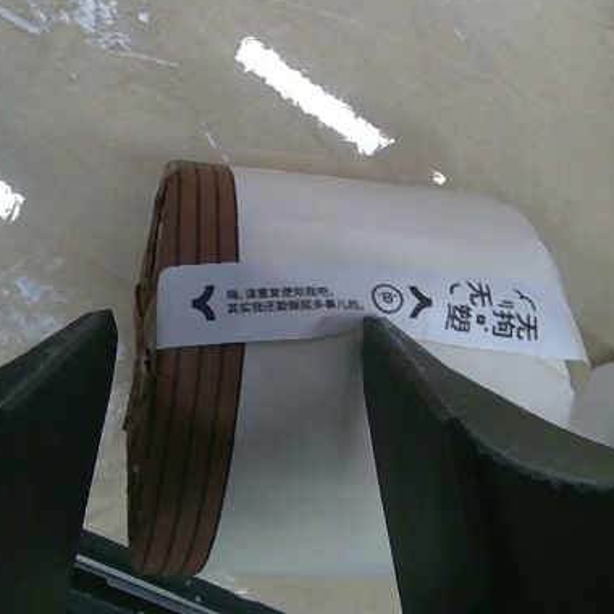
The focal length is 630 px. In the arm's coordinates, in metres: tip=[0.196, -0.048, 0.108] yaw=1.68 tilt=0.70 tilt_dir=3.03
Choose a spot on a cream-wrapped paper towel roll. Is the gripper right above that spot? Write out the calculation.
Cream-wrapped paper towel roll: at (251, 464)
Where the gripper would land: (235, 335)
Error right in the picture ≈ 0.002 m
Error up in the picture ≈ -0.027 m
Picture right, in the arm's axes = (cos(yaw), sin(yaw)) = (cos(1.68), sin(1.68)) = (-0.109, 0.994)
Picture up, in the arm's axes = (-sin(yaw), cos(yaw)) = (-0.994, -0.109)
Move = error right * picture right + error up * picture up = 0.002 * (-0.109, 0.994) + (-0.027) * (-0.994, -0.109) = (0.027, 0.005) m
Goal = tip + move = (0.196, -0.048) + (0.027, 0.005) = (0.223, -0.043) m
Length of the move = sqrt(0.027^2 + 0.005^2) = 0.027 m
Lined up (within 0.02 m)? 0.027 >= 0.02, so no
